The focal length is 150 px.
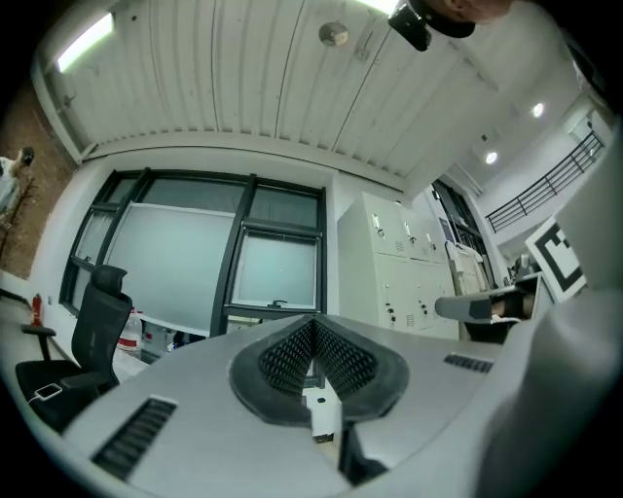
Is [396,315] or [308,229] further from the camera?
[308,229]

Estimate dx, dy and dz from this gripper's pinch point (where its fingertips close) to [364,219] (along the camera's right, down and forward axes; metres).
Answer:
(0.317, -0.224, 0.761)

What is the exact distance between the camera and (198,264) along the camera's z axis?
1.168m

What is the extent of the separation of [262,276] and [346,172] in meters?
1.586

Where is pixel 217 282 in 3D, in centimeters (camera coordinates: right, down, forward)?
(-78.0, 29.7, 107.6)

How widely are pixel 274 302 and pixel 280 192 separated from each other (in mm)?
1349

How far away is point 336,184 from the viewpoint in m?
1.575

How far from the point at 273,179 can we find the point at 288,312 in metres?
1.546

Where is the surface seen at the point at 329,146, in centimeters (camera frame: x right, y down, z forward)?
(21.5, -123.9, 159.7)

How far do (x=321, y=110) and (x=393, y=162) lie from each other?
1.194 metres

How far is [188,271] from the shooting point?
1114mm

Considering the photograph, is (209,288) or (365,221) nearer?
(365,221)

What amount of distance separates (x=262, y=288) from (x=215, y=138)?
5.795 ft

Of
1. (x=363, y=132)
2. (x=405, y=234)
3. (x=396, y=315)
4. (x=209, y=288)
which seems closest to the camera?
(x=396, y=315)

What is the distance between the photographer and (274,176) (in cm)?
168.4

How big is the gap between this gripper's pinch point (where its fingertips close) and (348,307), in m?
0.870

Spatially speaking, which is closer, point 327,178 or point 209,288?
point 209,288

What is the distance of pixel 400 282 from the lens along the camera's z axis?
73.5cm

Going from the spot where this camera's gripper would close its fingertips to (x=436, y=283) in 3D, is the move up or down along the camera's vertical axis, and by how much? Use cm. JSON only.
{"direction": "down", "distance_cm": 20.7}

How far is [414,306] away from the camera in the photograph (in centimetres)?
70.2

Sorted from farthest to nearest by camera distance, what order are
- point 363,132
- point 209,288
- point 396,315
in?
point 363,132 → point 209,288 → point 396,315

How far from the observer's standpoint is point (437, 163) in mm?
1411

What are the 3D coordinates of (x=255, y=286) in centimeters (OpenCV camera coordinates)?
(-51.2, 36.1, 126.0)

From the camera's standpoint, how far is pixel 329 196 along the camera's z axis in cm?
165.6

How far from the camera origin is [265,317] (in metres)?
1.121

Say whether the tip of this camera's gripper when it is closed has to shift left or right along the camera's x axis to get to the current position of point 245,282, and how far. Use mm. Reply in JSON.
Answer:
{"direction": "left", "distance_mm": 608}

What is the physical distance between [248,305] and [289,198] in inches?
52.76
